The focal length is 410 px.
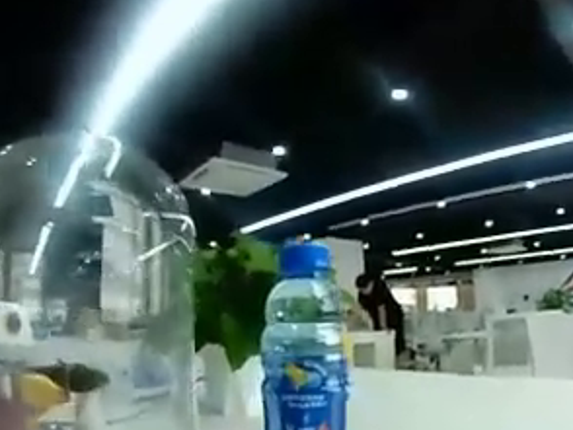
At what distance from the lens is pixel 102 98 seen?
10.243 ft

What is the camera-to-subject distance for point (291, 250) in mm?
310

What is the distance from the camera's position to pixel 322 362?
0.27 m

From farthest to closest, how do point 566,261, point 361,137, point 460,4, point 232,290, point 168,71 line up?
point 566,261, point 361,137, point 168,71, point 460,4, point 232,290

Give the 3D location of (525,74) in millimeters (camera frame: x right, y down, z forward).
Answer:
(1915, -1235, 2853)

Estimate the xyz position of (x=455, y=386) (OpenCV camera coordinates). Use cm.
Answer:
(40.0, 39.1, 85.2)

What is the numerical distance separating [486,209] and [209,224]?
12.333ft

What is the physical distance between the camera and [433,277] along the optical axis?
528.8 cm

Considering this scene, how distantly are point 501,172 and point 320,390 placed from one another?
474.5 cm

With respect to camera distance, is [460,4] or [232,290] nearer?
[232,290]

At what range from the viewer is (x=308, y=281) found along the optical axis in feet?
0.99

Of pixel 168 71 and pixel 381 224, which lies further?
pixel 381 224

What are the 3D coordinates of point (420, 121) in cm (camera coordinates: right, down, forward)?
(121.8, -89.8, 363.6)

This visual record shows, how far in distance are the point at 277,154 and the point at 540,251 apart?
3.81 meters

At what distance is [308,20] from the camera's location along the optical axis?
2.59 meters

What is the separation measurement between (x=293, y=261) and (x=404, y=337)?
5.10 meters

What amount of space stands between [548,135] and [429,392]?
356.3cm

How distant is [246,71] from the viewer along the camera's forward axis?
3.07 metres

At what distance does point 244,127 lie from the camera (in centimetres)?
381.3

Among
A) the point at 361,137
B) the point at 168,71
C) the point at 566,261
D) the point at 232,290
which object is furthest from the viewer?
the point at 566,261

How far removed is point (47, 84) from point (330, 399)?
3.48m

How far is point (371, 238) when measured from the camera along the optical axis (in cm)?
559.0

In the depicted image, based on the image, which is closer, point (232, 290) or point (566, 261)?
point (232, 290)
